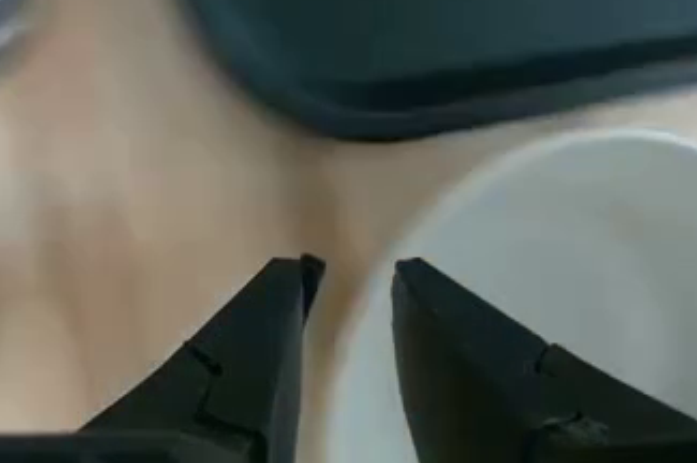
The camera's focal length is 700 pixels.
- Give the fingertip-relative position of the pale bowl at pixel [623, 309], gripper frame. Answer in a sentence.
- It's 11.5 centimeters right, 8.6 centimeters down and 13.9 centimeters forward.
